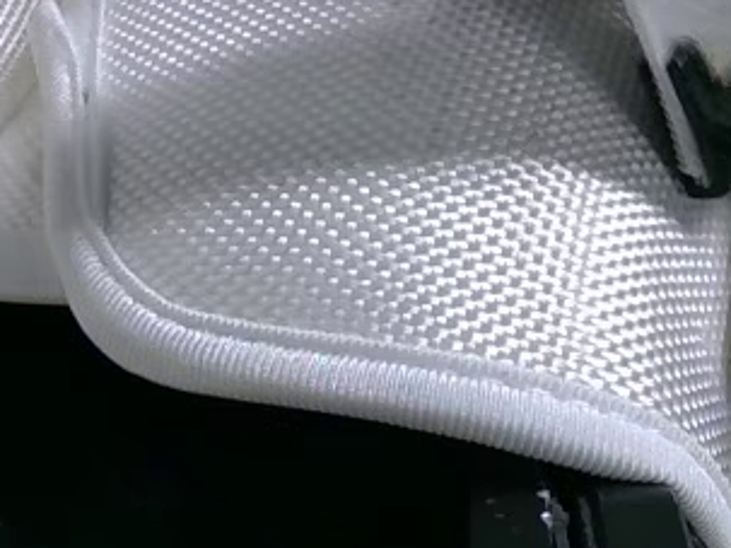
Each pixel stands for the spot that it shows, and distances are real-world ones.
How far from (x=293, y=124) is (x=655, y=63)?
0.034 meters

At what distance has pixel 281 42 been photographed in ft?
0.321

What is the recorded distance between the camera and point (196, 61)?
10.1cm

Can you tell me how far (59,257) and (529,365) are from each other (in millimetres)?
44

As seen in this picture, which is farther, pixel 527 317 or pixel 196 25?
pixel 196 25

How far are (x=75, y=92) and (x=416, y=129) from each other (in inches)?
1.49

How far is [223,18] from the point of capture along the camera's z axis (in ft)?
0.340

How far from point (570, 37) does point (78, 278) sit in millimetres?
49

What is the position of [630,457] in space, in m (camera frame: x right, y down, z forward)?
(0.021, 0.015, 0.073)

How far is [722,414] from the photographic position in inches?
3.32

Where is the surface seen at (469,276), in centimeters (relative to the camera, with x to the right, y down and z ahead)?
(0.9, 0.0, 8.0)

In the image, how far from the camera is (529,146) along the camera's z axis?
0.084m

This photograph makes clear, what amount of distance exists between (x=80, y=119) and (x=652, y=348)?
0.060 meters

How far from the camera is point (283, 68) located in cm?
9.5

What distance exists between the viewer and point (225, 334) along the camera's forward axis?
0.079 m

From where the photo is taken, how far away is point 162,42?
0.343 feet

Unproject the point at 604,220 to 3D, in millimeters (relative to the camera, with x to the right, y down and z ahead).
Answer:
(21, -5, 83)

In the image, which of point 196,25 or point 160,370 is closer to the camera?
point 160,370

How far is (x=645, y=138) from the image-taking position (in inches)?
3.45
